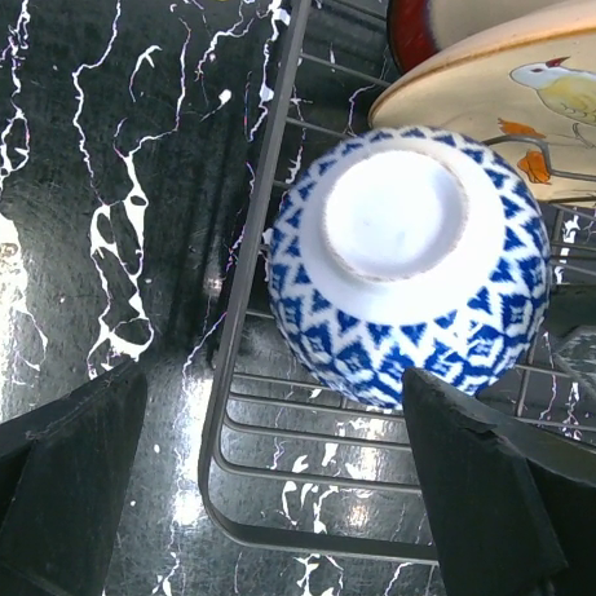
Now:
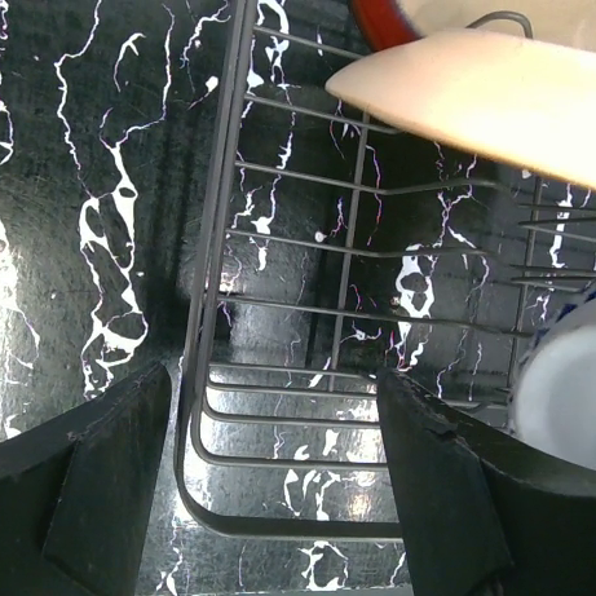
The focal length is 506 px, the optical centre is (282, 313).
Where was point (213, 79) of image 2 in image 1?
[227, 92]
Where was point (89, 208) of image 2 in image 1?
[101, 215]
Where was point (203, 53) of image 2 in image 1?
[217, 67]
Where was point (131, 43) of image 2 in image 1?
[147, 55]
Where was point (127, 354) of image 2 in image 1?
[132, 359]
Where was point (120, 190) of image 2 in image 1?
[132, 198]
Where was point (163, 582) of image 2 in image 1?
[159, 586]
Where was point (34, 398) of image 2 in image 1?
[39, 399]
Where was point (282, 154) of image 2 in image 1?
[292, 167]
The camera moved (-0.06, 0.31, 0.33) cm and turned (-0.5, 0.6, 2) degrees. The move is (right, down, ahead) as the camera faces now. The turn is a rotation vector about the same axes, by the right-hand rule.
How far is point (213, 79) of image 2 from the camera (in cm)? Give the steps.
Same point in image 1: (227, 92)
Lens distortion: small
With the camera's turn undone = (227, 92) rotated by (0.5, -0.6, -2) degrees = (214, 89)
Parallax in y = 89 - 79 = 10 px
Pixels from centre = 89 - 313 = -224 px
Depth = (focal length * move down - pixels from centre * move ahead) / parallax = (506 * 0.31 - (-224) * 0.33) / 10 = (156.86 - (-73.92)) / 10 = 230.78 / 10 = 23.1 cm
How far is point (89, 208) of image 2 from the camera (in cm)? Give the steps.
Same point in image 1: (101, 215)
Lens distortion: small
With the camera's turn undone = (101, 215) rotated by (0.5, -0.6, -2) degrees = (91, 217)
Parallax in y = 217 - 208 = 9 px, too small to triangulate
Depth by eye: about 22.6 cm
